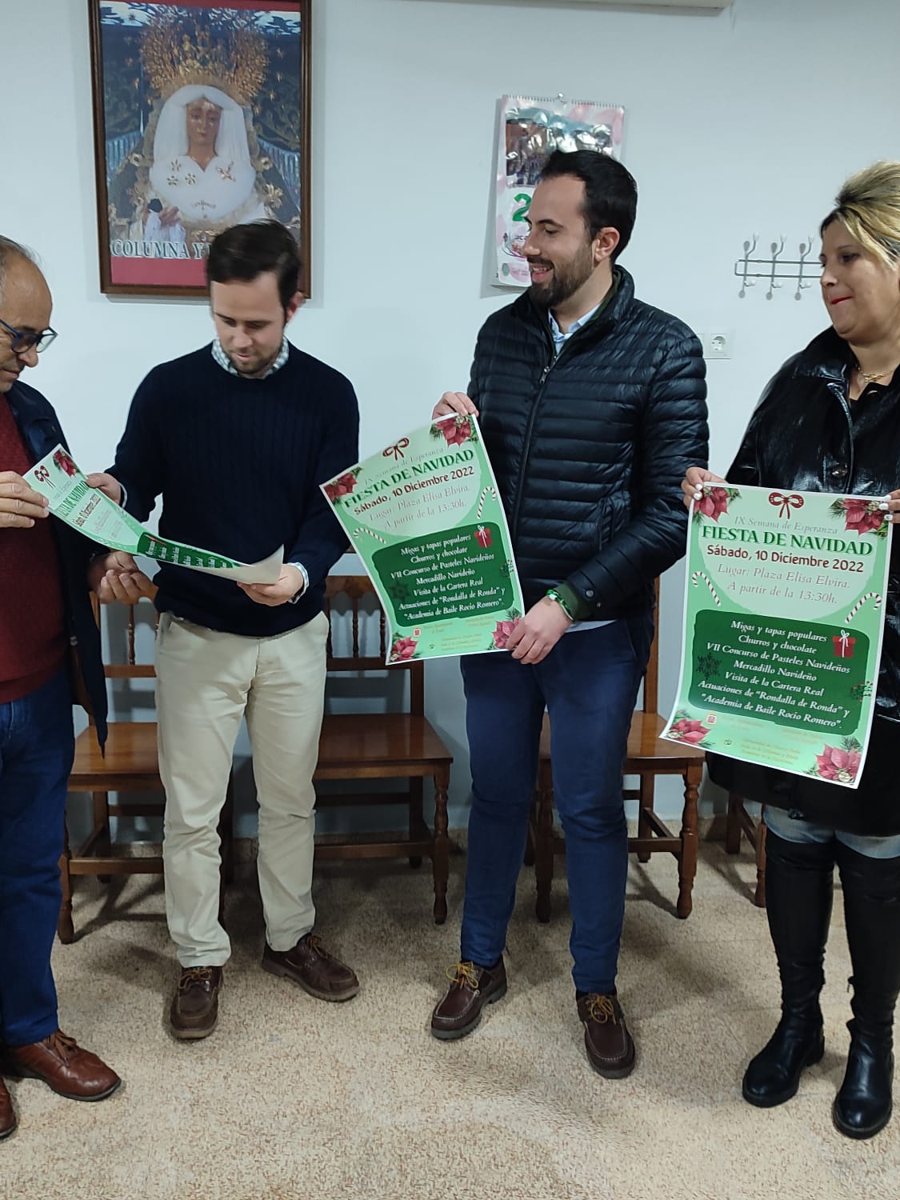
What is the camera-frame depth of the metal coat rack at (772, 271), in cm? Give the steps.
Edge pixels: (733, 267), (820, 267)
Actual size across the view: about 23.9 cm
Size in pixels = 820 - 733 = 87 px
Focal length: about 950 px
Depth = focal length * actual size / size in pixels = 950 * 23.9 / 87 = 261.0 cm
